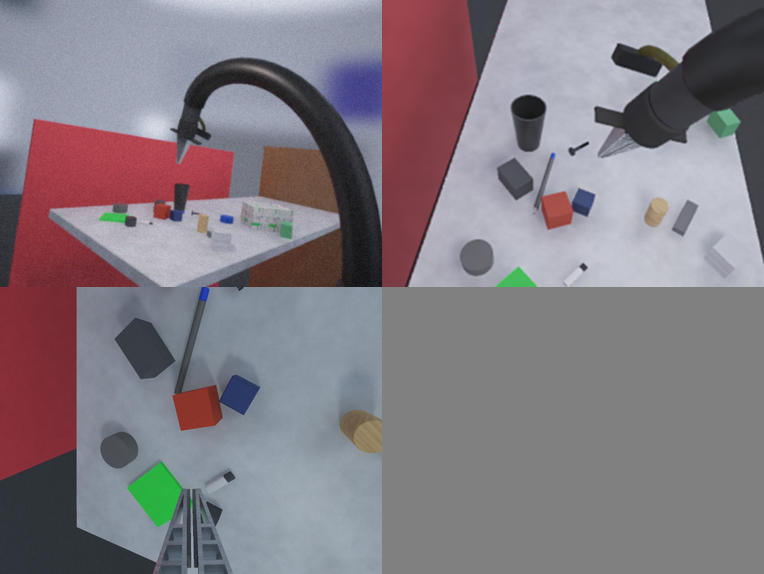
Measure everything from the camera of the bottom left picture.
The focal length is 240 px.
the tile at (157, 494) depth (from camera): 387 mm
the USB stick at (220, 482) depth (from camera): 341 mm
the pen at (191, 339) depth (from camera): 301 mm
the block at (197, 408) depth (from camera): 284 mm
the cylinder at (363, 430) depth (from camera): 225 mm
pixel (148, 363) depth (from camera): 297 mm
